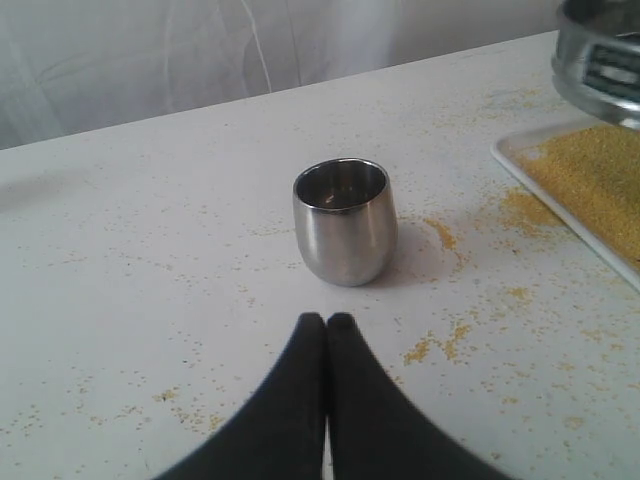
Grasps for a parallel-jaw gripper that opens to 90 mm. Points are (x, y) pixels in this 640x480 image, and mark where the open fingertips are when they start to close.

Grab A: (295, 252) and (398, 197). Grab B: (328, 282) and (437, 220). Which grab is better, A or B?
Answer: A

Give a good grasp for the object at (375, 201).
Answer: [[282, 226], [407, 210]]

